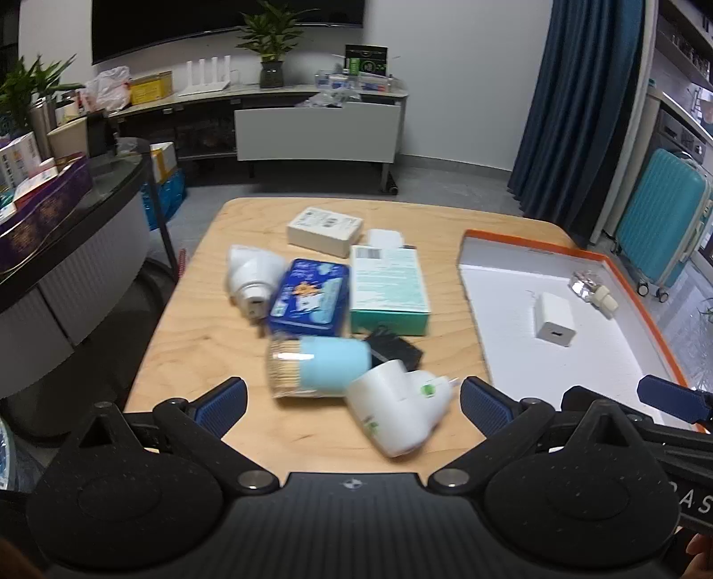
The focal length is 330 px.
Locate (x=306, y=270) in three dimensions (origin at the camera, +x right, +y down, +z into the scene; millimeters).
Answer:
(-44, -32, 302)

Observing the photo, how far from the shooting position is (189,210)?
3.827 feet

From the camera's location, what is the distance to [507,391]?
255 millimetres

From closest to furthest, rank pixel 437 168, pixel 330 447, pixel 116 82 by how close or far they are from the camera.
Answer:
1. pixel 330 447
2. pixel 116 82
3. pixel 437 168

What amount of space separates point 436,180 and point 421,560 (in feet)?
5.51

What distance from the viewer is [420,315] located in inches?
10.97

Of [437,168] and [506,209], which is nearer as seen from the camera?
[506,209]

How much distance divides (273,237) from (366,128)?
0.87 metres

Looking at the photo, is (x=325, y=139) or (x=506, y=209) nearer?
(x=325, y=139)

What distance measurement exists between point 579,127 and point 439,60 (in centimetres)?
71.1

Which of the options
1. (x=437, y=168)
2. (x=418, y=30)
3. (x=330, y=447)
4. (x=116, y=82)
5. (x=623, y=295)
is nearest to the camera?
(x=330, y=447)

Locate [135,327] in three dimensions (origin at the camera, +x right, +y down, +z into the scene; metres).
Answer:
(-0.559, 0.056, 0.714)

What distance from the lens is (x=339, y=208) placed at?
465mm

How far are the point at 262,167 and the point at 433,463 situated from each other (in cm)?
156.2

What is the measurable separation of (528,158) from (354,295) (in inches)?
59.65

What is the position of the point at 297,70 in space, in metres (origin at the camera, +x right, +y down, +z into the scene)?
(-0.263, -1.074, 1.228)

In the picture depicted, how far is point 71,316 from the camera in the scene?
0.38m

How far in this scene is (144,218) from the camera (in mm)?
609

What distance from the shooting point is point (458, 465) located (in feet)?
0.21

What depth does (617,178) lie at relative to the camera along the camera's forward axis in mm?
998

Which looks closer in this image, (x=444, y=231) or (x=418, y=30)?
(x=444, y=231)

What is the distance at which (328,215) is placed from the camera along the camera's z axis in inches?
15.61

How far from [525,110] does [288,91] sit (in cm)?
119.6
